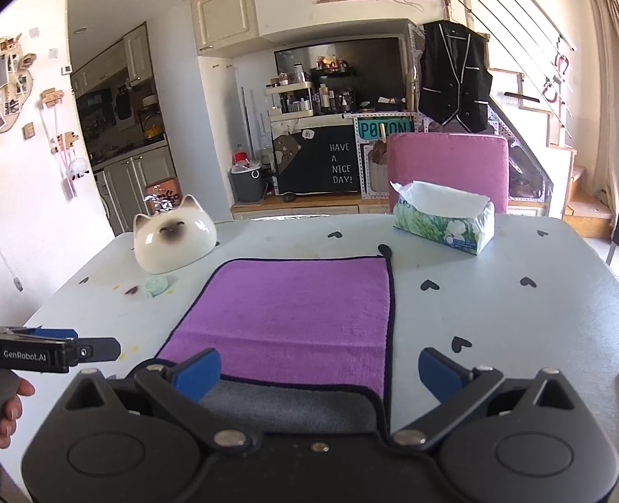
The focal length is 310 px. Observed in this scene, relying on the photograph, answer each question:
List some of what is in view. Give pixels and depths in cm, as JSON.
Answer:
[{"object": "tissue box", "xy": [443, 220], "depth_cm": 45.5}]

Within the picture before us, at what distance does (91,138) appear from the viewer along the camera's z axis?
2.708 metres

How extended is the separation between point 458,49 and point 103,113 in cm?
334.7

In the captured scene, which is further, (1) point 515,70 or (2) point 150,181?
(2) point 150,181

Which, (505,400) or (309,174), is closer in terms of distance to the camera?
(505,400)

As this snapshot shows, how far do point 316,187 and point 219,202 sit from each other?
0.772 m

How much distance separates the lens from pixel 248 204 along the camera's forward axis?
2.310 metres

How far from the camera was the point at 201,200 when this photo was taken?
7.673 ft

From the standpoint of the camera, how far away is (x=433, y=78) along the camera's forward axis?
147.6 centimetres

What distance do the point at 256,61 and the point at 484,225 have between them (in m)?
2.359

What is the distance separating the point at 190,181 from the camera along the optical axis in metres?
2.268

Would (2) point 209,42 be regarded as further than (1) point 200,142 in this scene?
No

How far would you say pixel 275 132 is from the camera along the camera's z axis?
2045 mm

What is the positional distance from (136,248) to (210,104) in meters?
1.822

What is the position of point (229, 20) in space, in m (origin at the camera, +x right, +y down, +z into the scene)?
(-0.544, -1.550, 1.551)

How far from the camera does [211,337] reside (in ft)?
1.199

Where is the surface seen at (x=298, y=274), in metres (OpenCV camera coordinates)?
(-0.017, 0.035, 0.465)

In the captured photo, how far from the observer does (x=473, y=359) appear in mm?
275
